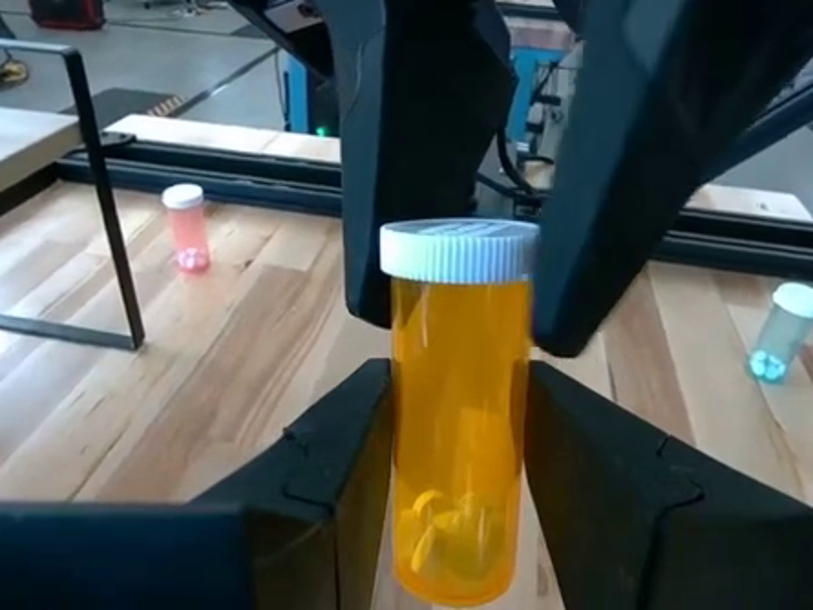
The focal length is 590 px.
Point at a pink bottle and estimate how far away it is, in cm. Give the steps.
Location: (181, 196)
Opposite edges: (182, 184), (191, 271)
Apparent span = sqrt((191 - 182)^2 + (271 - 184)^2) = 87 px
True span: about 6.5 cm
Distance = focal length * true span / apparent span = 590 * 6.5 / 87 = 44.1 cm
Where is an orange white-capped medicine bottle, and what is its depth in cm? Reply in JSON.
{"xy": [454, 262], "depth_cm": 8.5}
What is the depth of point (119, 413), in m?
0.329
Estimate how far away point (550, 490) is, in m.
0.088
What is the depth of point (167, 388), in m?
0.346
